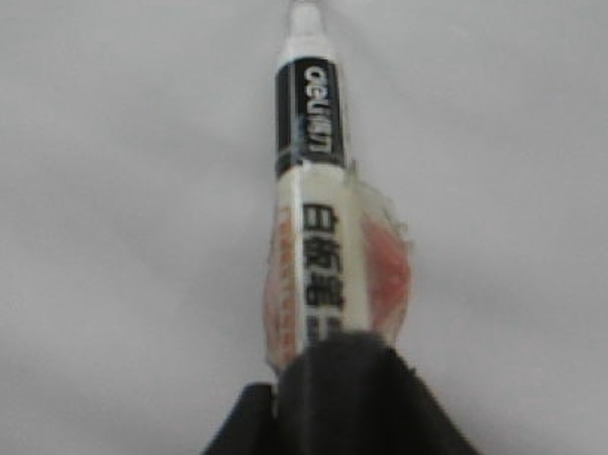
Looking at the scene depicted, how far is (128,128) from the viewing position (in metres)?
0.232

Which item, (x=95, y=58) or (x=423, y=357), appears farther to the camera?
(x=95, y=58)

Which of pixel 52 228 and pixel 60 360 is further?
pixel 60 360

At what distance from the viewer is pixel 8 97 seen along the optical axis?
241 mm

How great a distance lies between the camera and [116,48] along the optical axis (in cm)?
23.3

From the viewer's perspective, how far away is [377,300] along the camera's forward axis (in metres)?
0.207

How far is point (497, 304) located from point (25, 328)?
182 mm

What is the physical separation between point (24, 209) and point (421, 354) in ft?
0.470

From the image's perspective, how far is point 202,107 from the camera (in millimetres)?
231

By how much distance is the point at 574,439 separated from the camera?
0.204m

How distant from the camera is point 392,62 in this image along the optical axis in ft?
0.725

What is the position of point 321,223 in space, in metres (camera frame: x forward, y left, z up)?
(0.139, -0.003, 0.001)

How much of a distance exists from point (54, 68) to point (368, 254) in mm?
117

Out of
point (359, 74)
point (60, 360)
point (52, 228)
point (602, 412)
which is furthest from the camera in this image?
point (60, 360)

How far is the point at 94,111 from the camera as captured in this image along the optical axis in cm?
23.4

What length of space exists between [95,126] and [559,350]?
15.6 cm

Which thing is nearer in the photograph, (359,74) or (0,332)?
(359,74)

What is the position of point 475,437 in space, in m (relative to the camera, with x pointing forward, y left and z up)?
(0.216, -0.051, -0.063)

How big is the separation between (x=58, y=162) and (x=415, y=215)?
0.383 feet

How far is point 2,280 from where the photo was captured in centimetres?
27.8

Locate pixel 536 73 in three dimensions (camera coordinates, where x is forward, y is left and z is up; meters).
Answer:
(0.214, -0.068, 0.045)

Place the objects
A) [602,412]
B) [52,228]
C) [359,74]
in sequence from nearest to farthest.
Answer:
[602,412] → [359,74] → [52,228]
